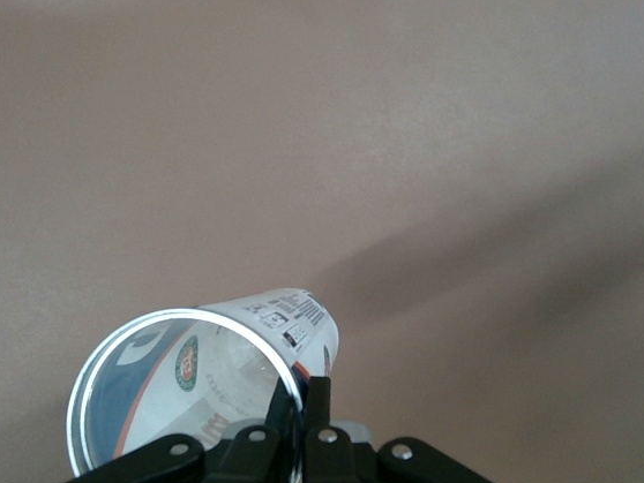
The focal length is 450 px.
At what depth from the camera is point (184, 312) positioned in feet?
0.524

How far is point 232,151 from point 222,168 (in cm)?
2.1

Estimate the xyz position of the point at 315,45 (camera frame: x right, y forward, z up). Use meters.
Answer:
(-0.007, 0.474, 0.206)

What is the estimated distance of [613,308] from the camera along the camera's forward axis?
1.703 ft

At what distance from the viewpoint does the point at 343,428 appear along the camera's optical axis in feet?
0.445

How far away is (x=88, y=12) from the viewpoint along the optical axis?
442mm

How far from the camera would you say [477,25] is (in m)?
0.501

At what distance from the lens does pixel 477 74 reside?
1.641 feet

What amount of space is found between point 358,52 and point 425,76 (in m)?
0.078

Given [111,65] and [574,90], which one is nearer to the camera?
[111,65]

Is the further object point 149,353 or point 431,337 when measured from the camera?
point 431,337

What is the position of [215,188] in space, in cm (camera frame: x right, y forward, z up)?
(-10.8, 45.5, 5.3)

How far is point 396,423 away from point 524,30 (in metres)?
0.467

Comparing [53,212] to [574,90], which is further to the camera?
[574,90]

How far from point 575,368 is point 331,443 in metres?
0.501

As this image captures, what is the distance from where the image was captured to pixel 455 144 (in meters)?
0.494

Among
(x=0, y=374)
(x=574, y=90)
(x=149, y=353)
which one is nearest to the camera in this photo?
(x=149, y=353)

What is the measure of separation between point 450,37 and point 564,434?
0.473 metres

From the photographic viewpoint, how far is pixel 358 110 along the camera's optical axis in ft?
1.572

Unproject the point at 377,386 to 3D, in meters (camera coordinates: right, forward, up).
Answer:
(0.060, 0.475, -0.156)

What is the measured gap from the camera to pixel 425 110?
490 mm

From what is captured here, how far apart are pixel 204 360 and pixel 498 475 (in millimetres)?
424

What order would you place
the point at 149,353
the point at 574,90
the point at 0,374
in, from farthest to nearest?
the point at 574,90, the point at 0,374, the point at 149,353
